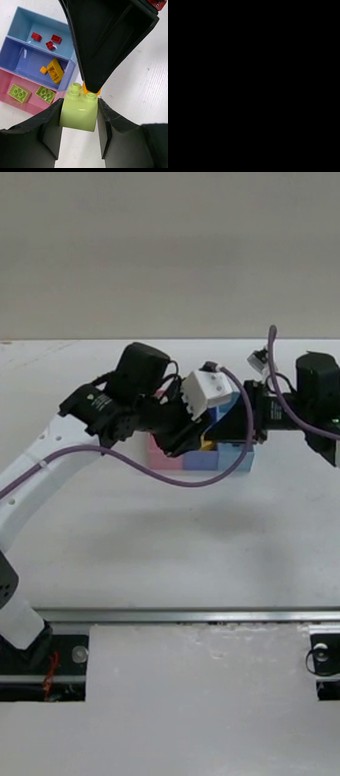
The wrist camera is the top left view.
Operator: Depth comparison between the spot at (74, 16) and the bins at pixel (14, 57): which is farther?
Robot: the bins at pixel (14, 57)
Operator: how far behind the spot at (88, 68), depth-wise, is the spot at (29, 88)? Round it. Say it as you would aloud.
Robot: ten inches
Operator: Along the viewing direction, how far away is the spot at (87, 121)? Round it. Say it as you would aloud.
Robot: five inches
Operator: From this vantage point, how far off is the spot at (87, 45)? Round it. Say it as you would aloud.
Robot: four inches
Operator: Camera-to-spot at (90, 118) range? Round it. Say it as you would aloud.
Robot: five inches
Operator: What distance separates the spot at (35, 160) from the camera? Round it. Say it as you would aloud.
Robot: three inches
